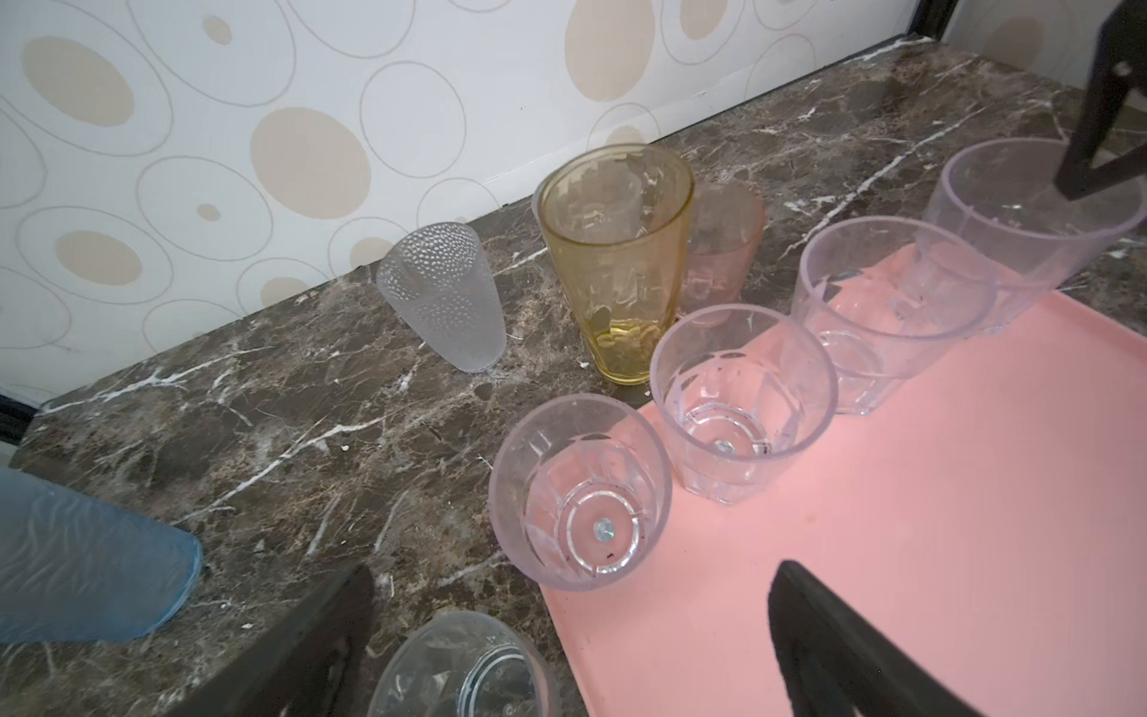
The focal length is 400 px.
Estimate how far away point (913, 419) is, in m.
0.252
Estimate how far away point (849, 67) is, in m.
0.483
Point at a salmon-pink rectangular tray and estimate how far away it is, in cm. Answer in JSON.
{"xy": [962, 509], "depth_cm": 22.1}
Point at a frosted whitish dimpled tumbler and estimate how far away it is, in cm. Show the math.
Position in the image: (439, 272)
Edge pixels: (413, 329), (489, 267)
Span in the image = √((489 - 413)² + (329 - 267)²) = 98 px
True span ≈ 6.9 cm
Depth = focal length · true span / span in the image = 400 · 6.9 / 98 = 28.2 cm
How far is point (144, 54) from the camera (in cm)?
32.1
